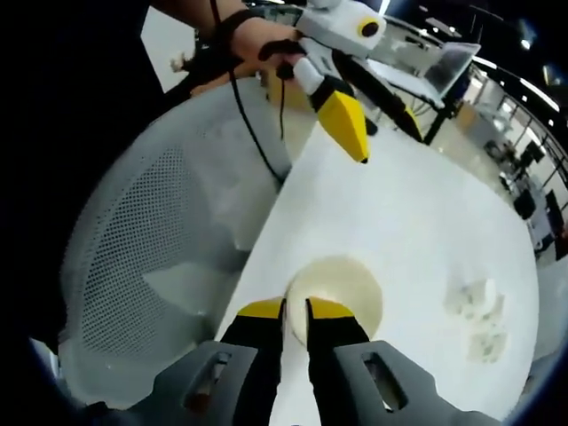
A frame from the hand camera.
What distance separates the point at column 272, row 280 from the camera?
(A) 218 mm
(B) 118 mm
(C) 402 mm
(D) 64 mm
(A)
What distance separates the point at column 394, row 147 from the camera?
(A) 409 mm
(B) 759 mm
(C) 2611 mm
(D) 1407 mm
(A)
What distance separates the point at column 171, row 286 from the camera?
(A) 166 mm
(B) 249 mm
(A)
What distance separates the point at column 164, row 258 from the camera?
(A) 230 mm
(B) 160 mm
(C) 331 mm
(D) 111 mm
(B)
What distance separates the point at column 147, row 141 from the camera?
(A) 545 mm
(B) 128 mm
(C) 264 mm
(B)
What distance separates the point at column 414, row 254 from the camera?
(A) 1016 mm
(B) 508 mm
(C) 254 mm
(C)
